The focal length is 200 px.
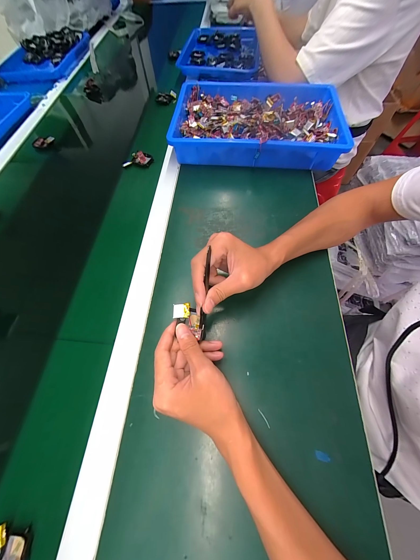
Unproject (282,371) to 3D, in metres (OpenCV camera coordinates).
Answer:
(0.099, 0.125, 0.283)

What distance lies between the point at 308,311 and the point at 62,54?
118.9cm

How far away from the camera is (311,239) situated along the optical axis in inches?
12.32

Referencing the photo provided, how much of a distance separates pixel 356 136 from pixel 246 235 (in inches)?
26.25

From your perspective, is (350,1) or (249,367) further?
(350,1)

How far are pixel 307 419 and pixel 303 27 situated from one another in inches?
46.10

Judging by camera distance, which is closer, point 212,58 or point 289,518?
point 289,518

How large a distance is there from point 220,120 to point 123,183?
0.256m

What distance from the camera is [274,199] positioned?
417mm

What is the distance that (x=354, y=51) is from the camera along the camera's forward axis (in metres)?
0.460

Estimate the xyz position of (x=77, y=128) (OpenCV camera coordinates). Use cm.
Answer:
(-114.7, -131.2, 165.7)

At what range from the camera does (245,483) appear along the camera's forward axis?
7.72 inches

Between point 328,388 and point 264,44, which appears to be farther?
point 264,44

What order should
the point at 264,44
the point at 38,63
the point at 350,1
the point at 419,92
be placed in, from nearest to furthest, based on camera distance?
the point at 350,1, the point at 264,44, the point at 38,63, the point at 419,92

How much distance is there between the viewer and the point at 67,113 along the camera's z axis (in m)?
1.541

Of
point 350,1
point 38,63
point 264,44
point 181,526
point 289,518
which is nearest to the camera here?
point 289,518

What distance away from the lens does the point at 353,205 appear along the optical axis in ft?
1.069

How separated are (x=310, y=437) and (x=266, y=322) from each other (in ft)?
0.472

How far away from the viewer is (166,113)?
57.9cm

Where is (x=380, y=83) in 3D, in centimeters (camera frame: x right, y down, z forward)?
(48.5, -56.2, 56.5)

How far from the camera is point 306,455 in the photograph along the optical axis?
0.818ft

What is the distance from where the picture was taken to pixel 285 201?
16.25 inches

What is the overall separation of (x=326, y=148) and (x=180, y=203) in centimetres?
30.7
